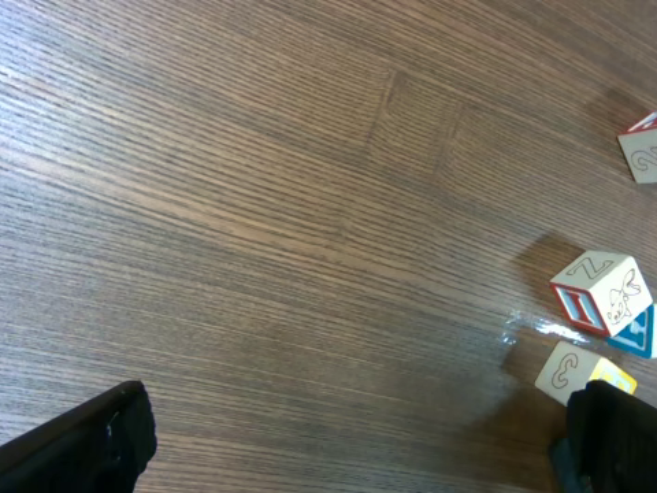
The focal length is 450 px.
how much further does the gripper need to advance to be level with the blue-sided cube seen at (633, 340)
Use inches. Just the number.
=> 4.6
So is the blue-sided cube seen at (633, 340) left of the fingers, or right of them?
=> right
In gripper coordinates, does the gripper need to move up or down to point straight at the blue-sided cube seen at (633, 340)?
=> down
